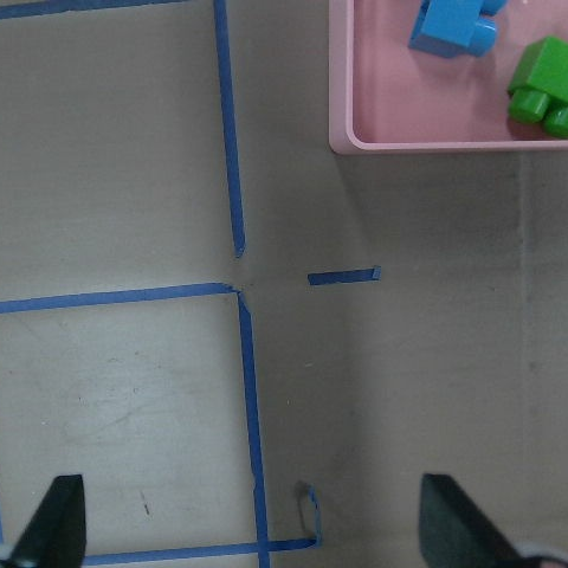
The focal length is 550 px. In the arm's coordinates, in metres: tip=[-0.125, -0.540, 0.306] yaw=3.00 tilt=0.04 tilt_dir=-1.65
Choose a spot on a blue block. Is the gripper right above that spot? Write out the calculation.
Blue block: pixel (451, 28)
Where the gripper would land: (232, 325)
Offset right in the picture ≈ 0.166 m
Offset up in the picture ≈ 0.228 m
Picture right, in the arm's axes = (cos(yaw), sin(yaw)) = (cos(3.00), sin(3.00)) = (-0.990, 0.141)
Picture up, in the arm's axes = (-sin(yaw), cos(yaw)) = (-0.141, -0.990)
Move = offset right × picture right + offset up × picture up = 0.166 × (-0.990, 0.141) + 0.228 × (-0.141, -0.990) = (-0.196, -0.202) m
Target = tip + move = (-0.125, -0.540) + (-0.196, -0.202) = (-0.321, -0.742) m
Distance to move = √((-0.196)² + (-0.202)²) = 0.281 m
Lined up (within 0.02 m)? 0.281 ≥ 0.02, so no
